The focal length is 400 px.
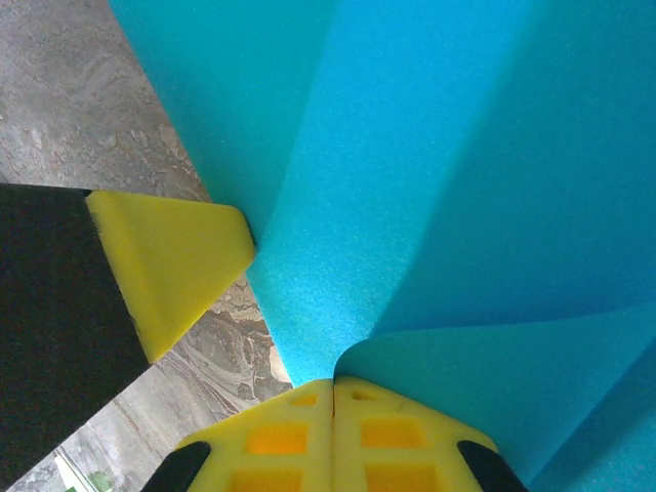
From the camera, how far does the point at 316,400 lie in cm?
7.9

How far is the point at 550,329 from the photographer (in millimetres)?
63

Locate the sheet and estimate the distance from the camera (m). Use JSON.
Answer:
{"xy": [409, 164], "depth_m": 0.071}

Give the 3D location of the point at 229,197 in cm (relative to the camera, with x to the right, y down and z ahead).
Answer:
(-2.7, -1.3, 10.8)

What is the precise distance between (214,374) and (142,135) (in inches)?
3.45

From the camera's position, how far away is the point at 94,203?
7.4 centimetres

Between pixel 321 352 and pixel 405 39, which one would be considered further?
pixel 321 352

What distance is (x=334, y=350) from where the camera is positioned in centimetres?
9.9

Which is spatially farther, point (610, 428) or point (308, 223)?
point (308, 223)

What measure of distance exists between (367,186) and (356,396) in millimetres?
42

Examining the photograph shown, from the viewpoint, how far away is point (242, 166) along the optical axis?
0.100 metres

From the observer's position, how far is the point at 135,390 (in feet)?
0.725

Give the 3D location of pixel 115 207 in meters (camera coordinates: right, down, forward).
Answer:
(-0.041, -0.007, 0.075)

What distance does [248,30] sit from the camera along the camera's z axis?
0.276 ft

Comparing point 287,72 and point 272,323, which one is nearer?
point 287,72

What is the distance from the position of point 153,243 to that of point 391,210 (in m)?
0.048

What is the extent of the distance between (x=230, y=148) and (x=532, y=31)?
0.233ft

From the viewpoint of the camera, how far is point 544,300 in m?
0.063
